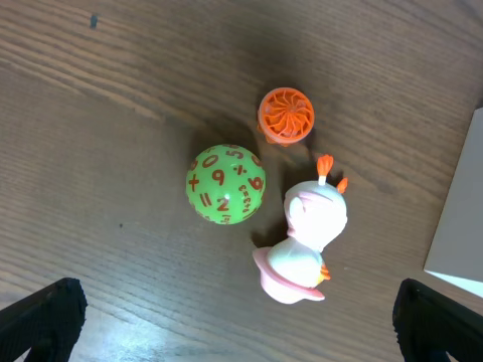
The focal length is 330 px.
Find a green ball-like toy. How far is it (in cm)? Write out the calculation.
Location: (225, 175)
Edges: (186, 184), (265, 184)
Span in the image = 265 - 186 = 79 px
Physical span: about 6.1 cm
Distance = focal length * physical span / span in the image = 330 * 6.1 / 79 = 25.5 cm
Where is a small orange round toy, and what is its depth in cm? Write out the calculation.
Location: (286, 111)
Edges: (286, 87), (286, 145)
Span in the image = 145 - 87 = 58 px
Physical span: about 5.3 cm
Distance = focal length * physical span / span in the image = 330 * 5.3 / 58 = 30.2 cm
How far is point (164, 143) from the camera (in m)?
0.31
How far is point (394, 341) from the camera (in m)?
0.31
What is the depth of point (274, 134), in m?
0.29
